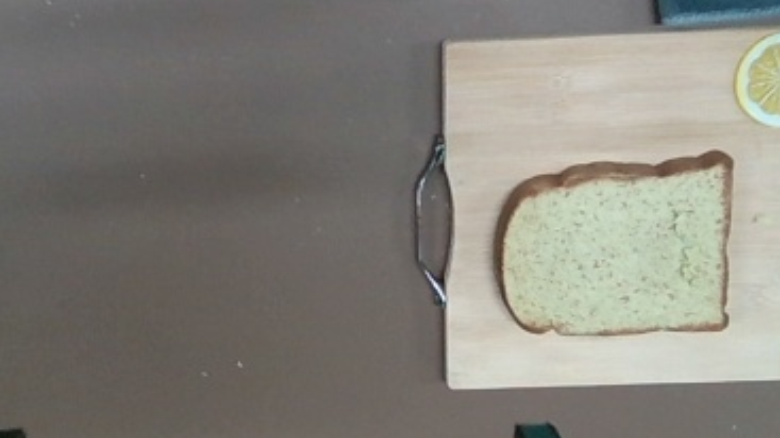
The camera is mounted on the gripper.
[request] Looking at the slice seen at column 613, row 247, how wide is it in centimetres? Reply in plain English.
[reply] The slice seen at column 613, row 247: about 14.3 cm.
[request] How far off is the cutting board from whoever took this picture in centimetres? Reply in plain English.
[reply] About 50.1 cm from the camera.
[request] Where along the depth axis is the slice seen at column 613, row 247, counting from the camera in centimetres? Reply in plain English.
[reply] Its depth is about 51.0 cm.
